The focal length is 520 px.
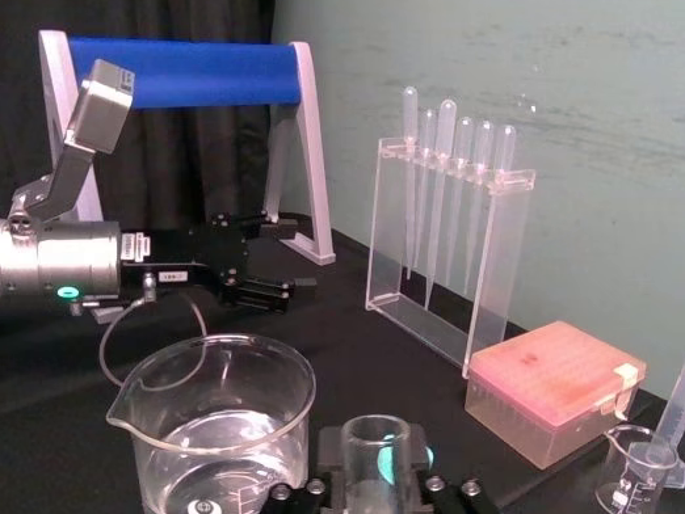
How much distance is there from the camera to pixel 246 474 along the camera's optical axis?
0.23 metres

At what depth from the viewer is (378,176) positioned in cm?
52.6

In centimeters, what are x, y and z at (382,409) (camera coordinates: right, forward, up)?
(3.3, 42.6, -12.7)

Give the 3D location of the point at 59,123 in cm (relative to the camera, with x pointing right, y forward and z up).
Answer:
(-26.7, 48.5, 12.6)

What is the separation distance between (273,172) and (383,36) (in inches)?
18.71

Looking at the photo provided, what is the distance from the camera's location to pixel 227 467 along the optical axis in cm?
22.3

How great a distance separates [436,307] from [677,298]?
343mm

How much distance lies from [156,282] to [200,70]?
28.4 centimetres

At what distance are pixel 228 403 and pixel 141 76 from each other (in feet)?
1.25

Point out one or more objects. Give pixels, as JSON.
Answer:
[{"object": "test tube", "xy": [378, 459]}]

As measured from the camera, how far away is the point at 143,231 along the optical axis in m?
0.41

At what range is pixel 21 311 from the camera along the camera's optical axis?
0.55 meters

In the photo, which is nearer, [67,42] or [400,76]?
[67,42]

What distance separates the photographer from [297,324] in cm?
54.9

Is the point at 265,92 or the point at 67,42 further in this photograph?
the point at 265,92

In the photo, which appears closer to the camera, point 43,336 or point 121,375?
point 121,375

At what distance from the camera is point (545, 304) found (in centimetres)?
84.6

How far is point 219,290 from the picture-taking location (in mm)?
400
